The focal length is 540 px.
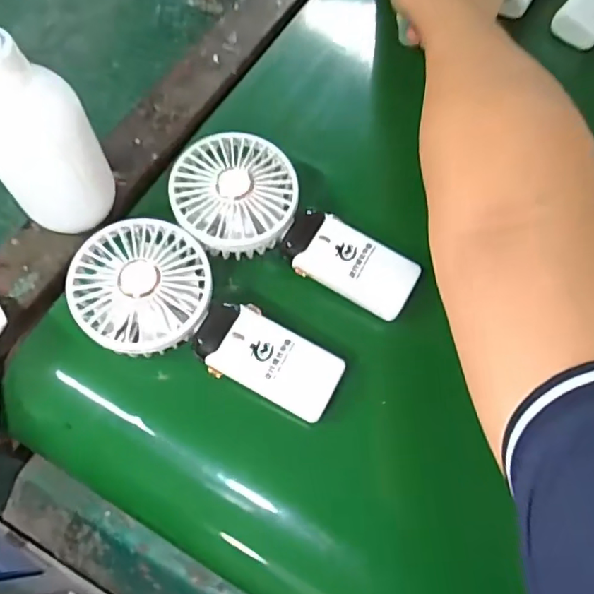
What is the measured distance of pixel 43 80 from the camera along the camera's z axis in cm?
30.0

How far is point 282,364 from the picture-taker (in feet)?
1.12

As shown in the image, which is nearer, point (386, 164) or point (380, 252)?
point (380, 252)

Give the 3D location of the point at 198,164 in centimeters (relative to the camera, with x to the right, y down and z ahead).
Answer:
(-6.9, -9.3, 37.8)

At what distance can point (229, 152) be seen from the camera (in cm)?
38.2

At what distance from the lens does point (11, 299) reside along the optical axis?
370 mm

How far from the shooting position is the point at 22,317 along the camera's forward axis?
1.226 ft

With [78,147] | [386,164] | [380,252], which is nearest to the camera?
[78,147]

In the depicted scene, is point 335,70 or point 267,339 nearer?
point 267,339

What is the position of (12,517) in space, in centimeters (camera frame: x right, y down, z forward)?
(-24.3, 18.7, 46.8)

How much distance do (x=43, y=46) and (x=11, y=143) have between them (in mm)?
1394

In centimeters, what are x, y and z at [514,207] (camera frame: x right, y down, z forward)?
(9.7, -4.0, 23.8)

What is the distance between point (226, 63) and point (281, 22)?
0.241ft

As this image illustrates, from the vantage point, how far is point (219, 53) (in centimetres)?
47.0

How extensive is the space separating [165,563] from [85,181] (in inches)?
11.96

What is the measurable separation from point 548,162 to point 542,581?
0.17 metres

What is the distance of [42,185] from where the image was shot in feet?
1.11

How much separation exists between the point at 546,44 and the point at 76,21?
4.669 feet

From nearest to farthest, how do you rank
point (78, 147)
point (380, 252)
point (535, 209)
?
point (535, 209) < point (78, 147) < point (380, 252)

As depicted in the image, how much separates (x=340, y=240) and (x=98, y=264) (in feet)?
0.53

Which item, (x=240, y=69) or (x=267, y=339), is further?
(x=240, y=69)

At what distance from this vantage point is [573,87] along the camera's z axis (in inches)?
18.60

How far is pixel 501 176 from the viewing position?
0.25m
